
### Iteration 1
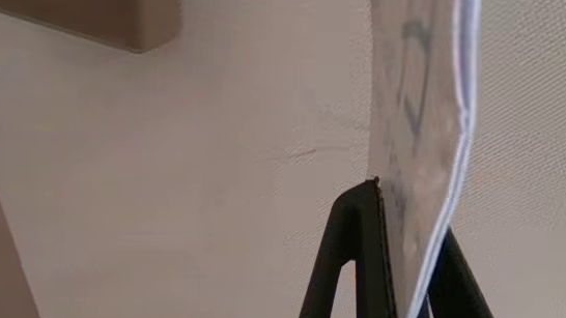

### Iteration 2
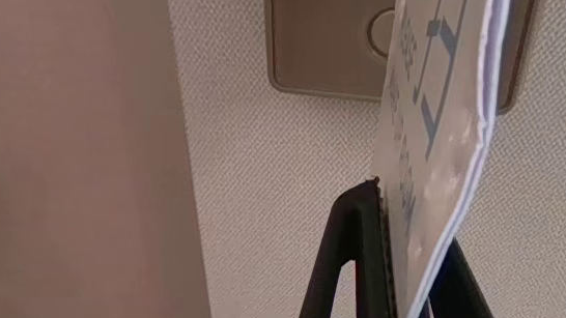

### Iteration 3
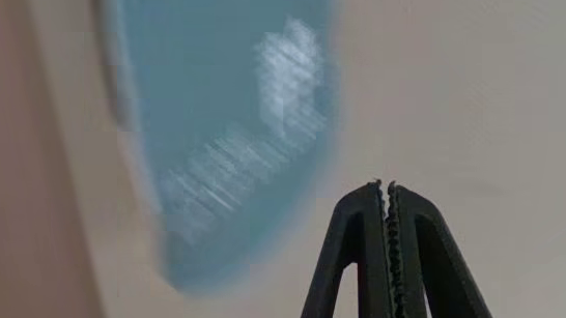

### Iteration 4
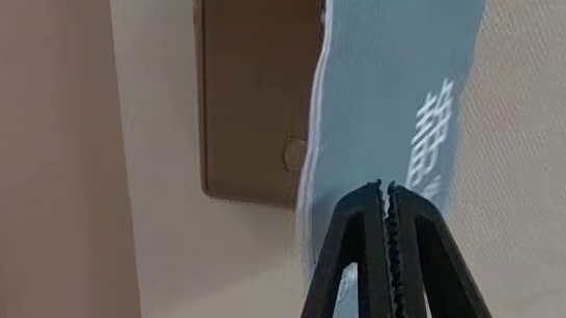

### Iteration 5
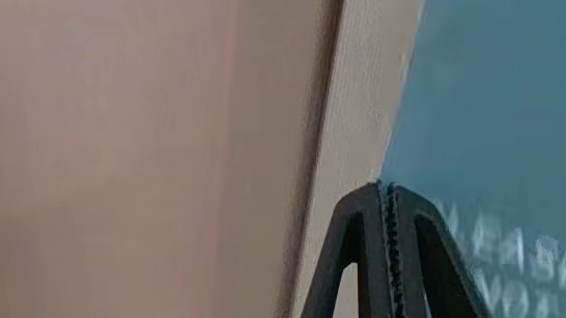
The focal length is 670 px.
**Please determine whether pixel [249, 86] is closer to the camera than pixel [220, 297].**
yes

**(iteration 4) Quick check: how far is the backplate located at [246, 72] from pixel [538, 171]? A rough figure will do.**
Estimated: 9 cm.

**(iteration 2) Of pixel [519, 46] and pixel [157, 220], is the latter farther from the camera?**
yes

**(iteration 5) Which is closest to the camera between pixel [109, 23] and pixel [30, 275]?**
Pretty sure it's pixel [109, 23].

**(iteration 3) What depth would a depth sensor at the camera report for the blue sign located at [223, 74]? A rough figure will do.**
24 cm or so.

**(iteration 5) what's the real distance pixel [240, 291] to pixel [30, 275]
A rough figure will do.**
12 cm or so.

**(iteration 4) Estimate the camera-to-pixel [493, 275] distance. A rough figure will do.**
I'd estimate 22 cm.

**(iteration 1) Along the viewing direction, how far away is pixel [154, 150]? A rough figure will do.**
About 27 cm from the camera.

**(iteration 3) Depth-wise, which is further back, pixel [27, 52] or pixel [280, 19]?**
The farther one is pixel [27, 52].

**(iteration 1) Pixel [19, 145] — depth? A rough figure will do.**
The depth is 31 cm.

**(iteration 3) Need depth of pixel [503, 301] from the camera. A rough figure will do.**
About 27 cm.

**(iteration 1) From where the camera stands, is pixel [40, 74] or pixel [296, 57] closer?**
The closer one is pixel [296, 57].

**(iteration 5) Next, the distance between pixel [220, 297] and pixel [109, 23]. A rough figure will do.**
About 12 cm.

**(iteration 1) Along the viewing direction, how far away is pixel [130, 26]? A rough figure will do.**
About 21 cm from the camera.

